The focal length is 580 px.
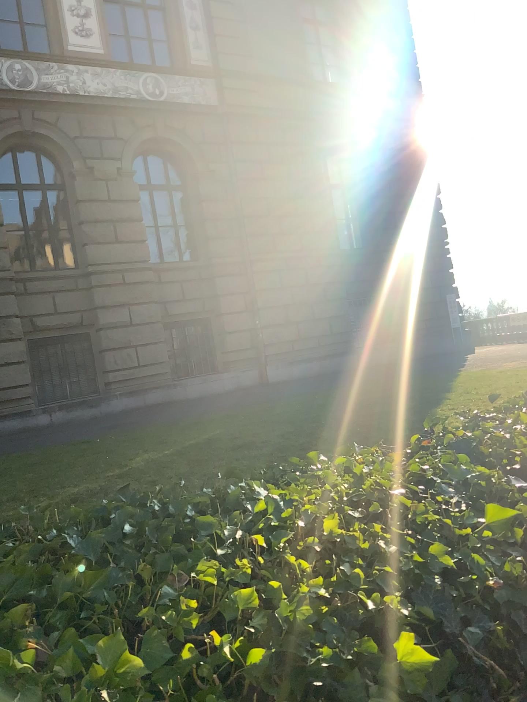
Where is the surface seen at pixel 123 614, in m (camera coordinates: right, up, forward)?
(-0.20, -0.39, 0.84)

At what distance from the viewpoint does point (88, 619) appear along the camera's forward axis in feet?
2.72

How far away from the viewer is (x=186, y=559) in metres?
0.95

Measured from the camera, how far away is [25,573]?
0.94 meters

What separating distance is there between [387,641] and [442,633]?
8 cm

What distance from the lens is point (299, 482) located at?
1.28 metres

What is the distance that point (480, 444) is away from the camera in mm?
1562

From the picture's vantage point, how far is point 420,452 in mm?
1544

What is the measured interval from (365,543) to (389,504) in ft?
0.55

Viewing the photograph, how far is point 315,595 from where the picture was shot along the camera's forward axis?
0.87m

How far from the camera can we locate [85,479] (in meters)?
4.73

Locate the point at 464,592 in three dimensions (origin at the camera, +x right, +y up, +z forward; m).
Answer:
(0.32, -0.40, 0.93)

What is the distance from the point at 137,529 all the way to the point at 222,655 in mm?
330

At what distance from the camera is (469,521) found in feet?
3.61

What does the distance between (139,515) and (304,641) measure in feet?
1.38

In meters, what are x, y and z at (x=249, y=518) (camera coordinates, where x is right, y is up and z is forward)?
(-0.02, -0.33, 1.10)
